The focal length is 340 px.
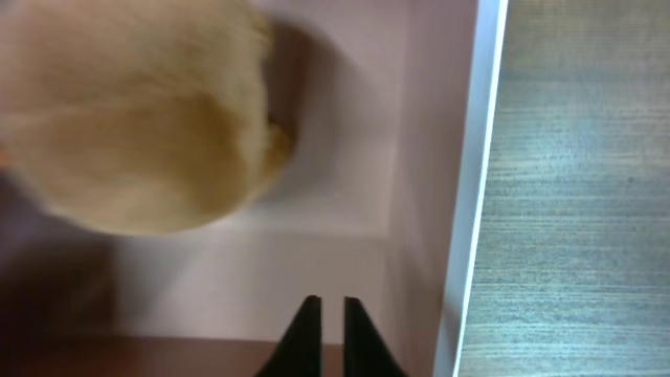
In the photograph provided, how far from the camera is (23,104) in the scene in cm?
9.8

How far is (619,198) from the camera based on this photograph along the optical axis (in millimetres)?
188

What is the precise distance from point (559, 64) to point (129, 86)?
7.79 inches

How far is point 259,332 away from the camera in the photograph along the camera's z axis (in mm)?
188

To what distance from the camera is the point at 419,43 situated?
0.553ft

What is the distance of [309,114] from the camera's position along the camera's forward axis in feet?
0.562

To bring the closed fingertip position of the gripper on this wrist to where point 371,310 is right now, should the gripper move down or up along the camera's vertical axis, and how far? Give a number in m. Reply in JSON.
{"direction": "down", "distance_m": 0.034}

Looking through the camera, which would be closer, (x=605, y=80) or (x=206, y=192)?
(x=206, y=192)

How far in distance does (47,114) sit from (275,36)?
10.1cm

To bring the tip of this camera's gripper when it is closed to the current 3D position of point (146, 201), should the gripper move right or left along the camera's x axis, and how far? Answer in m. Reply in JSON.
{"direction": "left", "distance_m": 0.057}

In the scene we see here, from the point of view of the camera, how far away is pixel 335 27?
0.166m

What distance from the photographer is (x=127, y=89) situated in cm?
10.0

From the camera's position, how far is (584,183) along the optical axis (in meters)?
0.186

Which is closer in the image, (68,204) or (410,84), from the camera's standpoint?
(68,204)

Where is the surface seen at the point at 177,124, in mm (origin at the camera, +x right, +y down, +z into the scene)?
(-47, -19, 102)

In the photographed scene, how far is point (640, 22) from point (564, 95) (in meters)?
0.052

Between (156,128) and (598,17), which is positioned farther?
(598,17)

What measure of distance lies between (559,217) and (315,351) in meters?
0.179

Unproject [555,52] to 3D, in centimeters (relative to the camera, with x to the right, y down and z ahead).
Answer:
(11.6, -7.0, 17.5)

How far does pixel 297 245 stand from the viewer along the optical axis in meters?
0.181

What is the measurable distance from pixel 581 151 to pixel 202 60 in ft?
0.636

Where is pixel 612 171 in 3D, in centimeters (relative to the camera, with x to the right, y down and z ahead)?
(15.5, -0.9, 18.6)

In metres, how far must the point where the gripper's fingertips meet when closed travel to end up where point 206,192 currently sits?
0.053

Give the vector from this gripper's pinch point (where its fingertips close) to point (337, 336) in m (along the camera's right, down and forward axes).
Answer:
(0.003, 0.049, 0.095)
